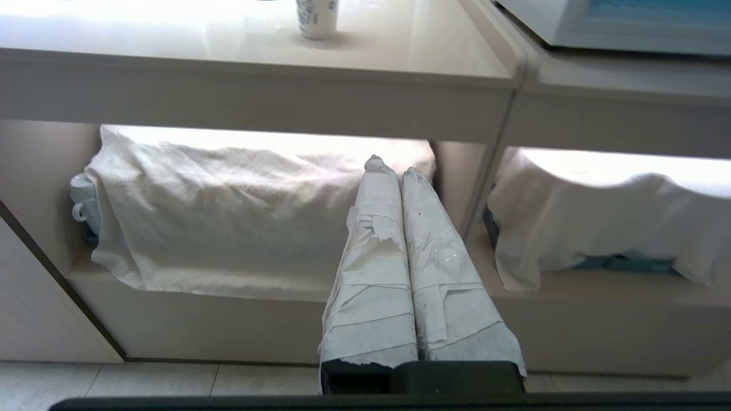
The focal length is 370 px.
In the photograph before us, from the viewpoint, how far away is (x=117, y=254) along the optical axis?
0.81 m

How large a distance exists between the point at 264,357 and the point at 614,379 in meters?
1.06

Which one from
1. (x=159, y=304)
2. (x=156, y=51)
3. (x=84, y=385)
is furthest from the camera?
(x=84, y=385)

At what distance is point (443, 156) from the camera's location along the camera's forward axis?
2.647 ft

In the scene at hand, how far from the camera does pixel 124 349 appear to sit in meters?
1.02

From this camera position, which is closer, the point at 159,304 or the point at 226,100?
the point at 226,100

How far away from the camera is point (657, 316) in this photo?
0.89 metres

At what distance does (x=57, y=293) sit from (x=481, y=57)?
0.98m

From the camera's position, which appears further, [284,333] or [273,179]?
[284,333]

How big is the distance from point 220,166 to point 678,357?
132.8 cm

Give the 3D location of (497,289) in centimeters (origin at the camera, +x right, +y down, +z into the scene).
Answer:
(30.0, 19.0, 84.6)

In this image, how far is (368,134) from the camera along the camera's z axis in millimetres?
544

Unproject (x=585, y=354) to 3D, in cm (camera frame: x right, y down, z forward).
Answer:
(61.1, 41.5, 102.4)

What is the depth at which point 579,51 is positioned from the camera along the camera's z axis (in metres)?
0.57

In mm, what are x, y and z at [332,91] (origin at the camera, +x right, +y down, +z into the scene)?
(-46, -154, 495)

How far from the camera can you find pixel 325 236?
802 millimetres

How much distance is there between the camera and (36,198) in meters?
0.71

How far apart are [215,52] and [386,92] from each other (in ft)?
0.76

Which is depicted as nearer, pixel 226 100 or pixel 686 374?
pixel 226 100

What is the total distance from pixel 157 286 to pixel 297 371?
48.7 centimetres

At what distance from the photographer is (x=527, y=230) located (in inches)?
32.64

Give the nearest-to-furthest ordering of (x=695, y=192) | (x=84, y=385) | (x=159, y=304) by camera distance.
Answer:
(x=695, y=192) → (x=159, y=304) → (x=84, y=385)

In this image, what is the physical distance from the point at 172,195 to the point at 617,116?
82.2 cm
